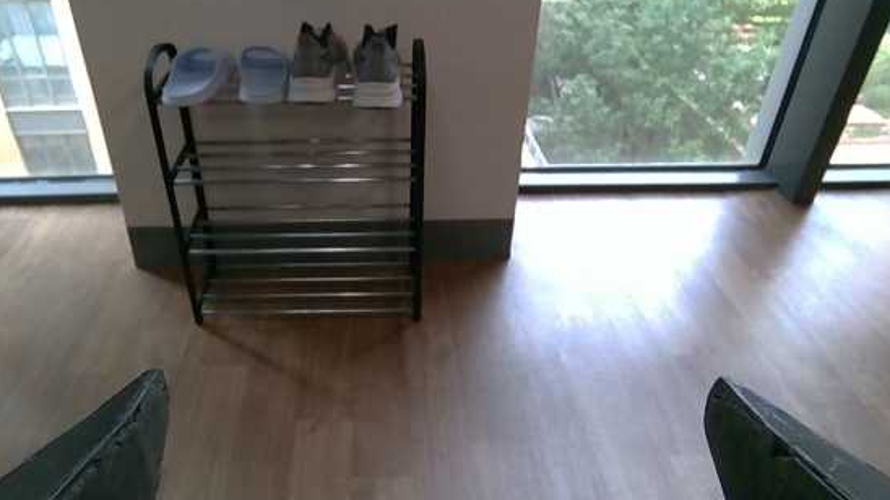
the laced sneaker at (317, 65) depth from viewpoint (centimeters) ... 119.5
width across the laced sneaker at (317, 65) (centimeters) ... 10.8
